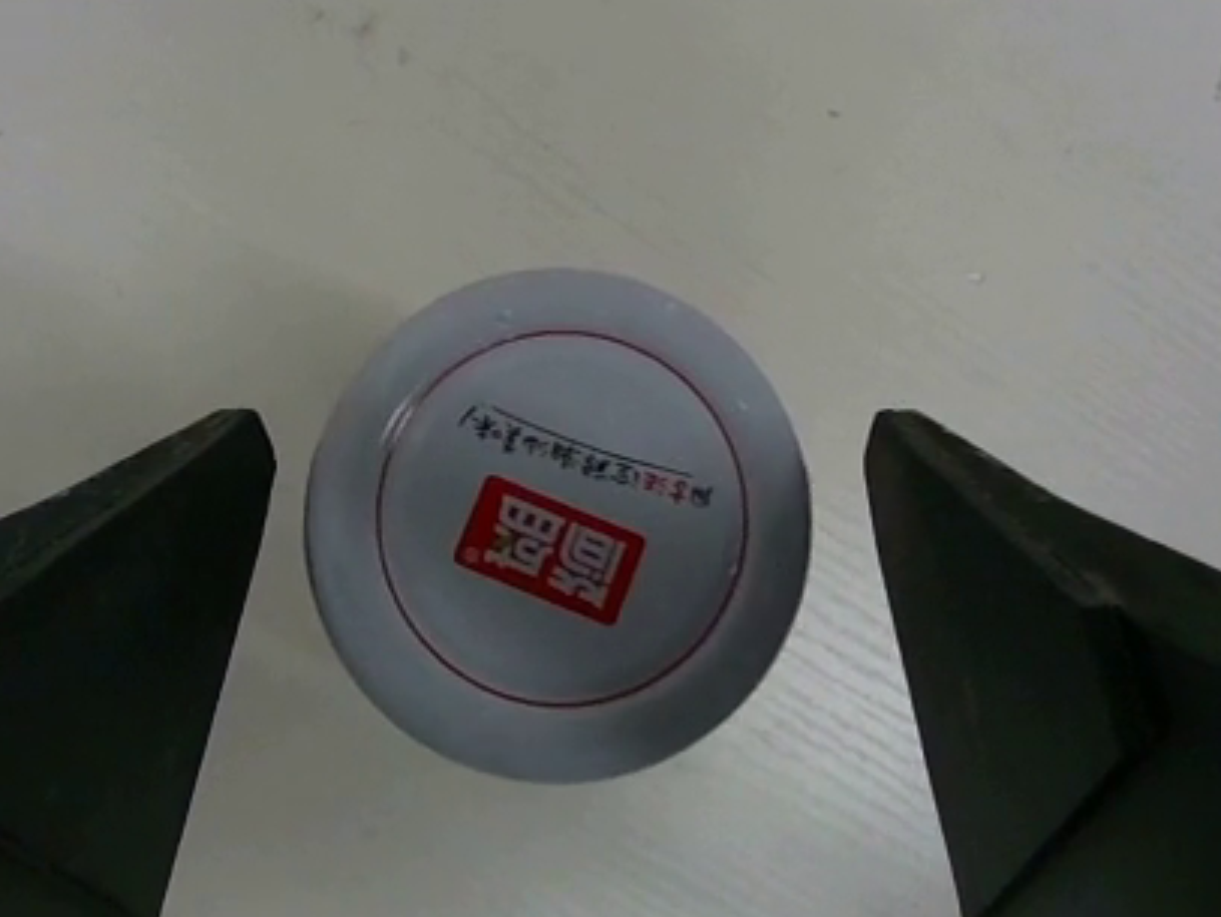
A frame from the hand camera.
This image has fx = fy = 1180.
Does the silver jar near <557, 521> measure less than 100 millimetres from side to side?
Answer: yes
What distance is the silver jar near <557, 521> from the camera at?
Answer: ~0.139 metres
